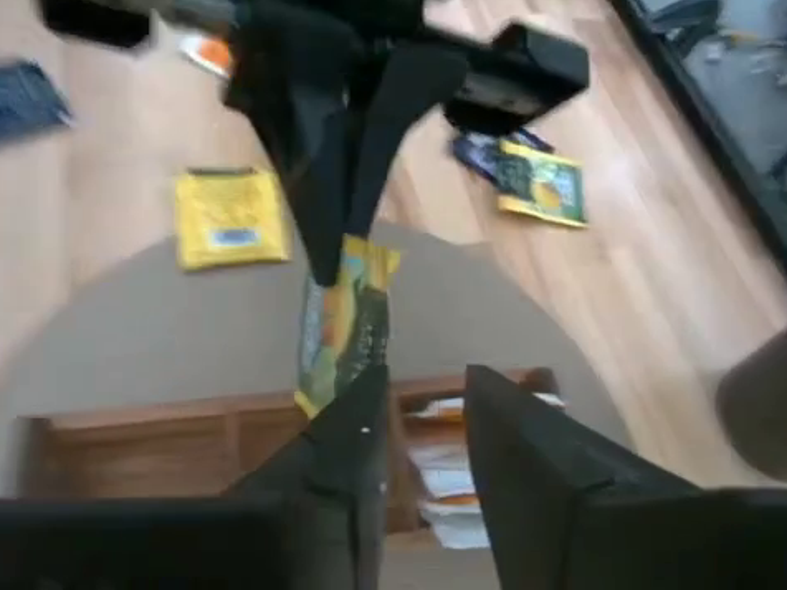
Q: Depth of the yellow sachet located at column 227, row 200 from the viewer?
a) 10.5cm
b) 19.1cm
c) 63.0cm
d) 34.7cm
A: d
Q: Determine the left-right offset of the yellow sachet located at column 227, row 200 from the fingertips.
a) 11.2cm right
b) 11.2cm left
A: b
